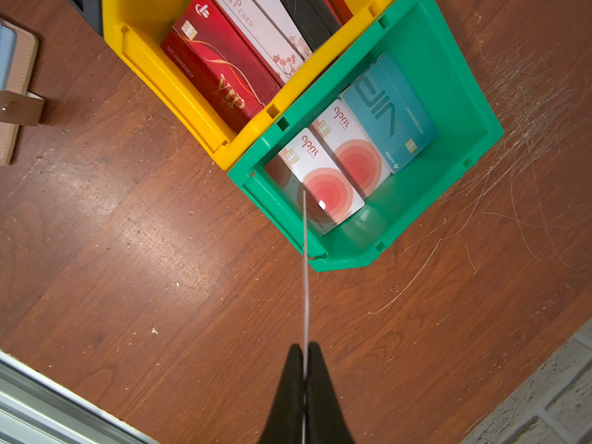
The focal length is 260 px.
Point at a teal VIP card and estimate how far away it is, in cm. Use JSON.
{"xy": [380, 97], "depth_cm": 22.6}
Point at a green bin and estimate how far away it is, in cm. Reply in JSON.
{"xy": [410, 32], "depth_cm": 18.5}
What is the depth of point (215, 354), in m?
0.286
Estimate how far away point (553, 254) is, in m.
0.322
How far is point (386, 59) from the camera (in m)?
0.219
